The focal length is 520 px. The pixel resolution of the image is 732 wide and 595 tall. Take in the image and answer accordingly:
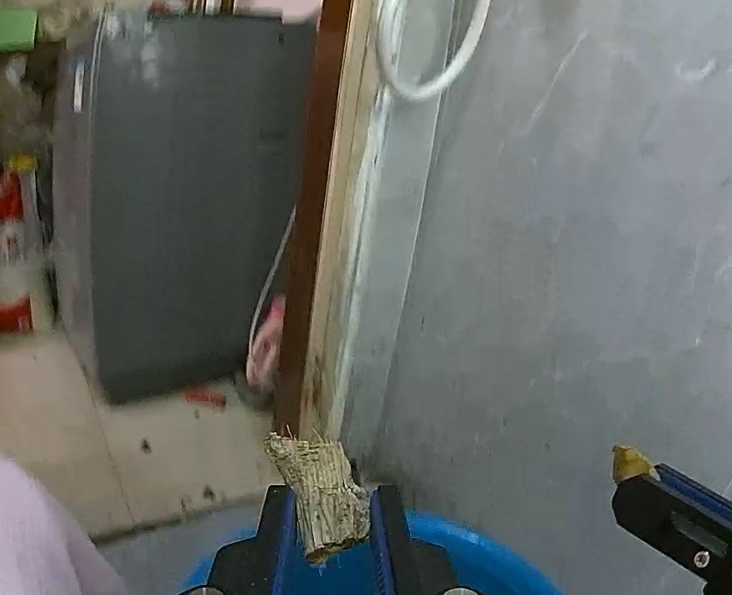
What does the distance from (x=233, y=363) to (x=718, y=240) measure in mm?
1061

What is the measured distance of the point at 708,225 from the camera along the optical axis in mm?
471

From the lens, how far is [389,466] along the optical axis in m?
0.977

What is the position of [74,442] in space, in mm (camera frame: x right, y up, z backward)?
(-615, -291, -926)

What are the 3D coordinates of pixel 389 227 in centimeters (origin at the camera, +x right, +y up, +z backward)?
(3.8, 11.4, -83.4)

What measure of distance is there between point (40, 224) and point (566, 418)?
4.723 feet

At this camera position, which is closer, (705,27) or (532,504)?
(705,27)

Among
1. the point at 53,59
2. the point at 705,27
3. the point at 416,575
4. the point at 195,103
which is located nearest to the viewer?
the point at 416,575

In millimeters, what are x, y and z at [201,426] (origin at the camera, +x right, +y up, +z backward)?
(-362, -279, -1066)

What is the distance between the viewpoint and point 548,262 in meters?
0.659

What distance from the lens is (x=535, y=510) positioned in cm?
68.6

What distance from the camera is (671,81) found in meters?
0.482

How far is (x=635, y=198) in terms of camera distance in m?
0.545

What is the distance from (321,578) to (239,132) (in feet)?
2.959

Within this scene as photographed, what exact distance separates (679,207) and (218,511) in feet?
2.844

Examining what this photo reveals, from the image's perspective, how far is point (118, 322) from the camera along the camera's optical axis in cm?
99.5

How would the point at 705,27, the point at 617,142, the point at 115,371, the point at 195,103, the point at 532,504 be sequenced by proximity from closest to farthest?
the point at 705,27 → the point at 617,142 → the point at 532,504 → the point at 195,103 → the point at 115,371

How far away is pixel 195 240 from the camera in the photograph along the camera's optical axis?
104.3 cm

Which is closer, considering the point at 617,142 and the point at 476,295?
the point at 617,142

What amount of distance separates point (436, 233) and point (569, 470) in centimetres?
42.0

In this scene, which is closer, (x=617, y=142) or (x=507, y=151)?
(x=617, y=142)

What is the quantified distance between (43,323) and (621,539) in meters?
1.542

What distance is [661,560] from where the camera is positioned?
0.509m
